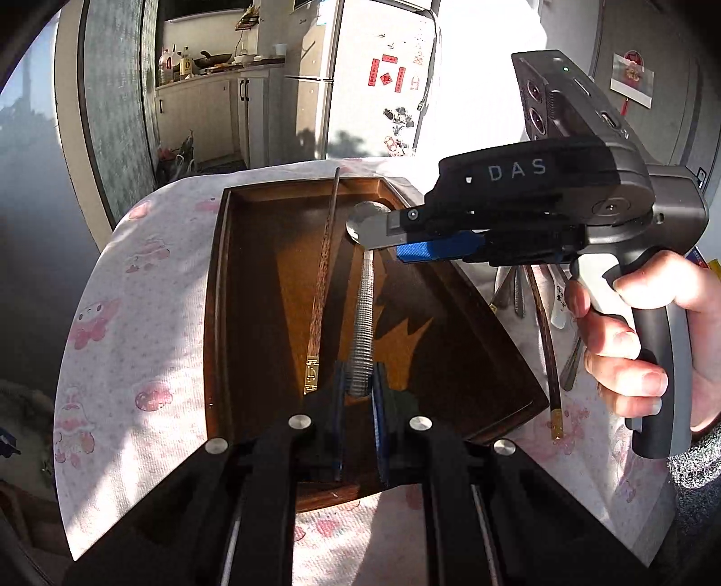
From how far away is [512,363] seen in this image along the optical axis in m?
0.148

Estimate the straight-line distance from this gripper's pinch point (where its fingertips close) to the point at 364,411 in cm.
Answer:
2.4

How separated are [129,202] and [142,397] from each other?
1.036 meters

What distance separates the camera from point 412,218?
0.394 ft

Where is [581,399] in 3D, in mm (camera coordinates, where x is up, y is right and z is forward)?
(-80, 177, 154)

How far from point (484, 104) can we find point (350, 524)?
1.115 metres

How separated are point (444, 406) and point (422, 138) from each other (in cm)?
105.1

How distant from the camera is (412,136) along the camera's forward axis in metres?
0.891

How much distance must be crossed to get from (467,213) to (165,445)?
19.0 centimetres

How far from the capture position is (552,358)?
0.566 feet

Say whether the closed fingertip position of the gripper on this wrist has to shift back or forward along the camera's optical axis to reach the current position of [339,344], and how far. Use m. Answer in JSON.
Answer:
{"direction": "forward", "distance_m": 0.030}

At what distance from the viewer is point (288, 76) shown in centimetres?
74.2

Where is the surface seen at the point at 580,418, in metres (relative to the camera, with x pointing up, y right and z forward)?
(-0.091, 0.168, 0.143)

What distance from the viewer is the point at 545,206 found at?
0.248ft

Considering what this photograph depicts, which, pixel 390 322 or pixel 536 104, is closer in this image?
pixel 536 104

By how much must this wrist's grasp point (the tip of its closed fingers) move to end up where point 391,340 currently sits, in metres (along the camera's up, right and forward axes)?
(0.009, 0.020, 0.035)

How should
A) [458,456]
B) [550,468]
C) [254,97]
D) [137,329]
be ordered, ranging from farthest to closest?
[254,97] → [137,329] → [550,468] → [458,456]

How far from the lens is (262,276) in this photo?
7.45 inches

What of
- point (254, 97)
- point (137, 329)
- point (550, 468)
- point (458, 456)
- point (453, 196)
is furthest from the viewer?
point (254, 97)

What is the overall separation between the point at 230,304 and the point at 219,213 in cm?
9.4

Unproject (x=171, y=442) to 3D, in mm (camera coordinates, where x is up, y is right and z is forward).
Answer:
(-79, -103, 111)

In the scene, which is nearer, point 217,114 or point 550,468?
point 550,468

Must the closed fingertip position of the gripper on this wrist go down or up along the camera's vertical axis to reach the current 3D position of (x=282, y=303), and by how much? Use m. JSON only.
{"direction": "up", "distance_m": 0.032}

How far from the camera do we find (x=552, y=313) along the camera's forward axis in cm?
21.5

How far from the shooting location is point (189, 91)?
1.170 meters

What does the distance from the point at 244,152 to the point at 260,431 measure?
1865 millimetres
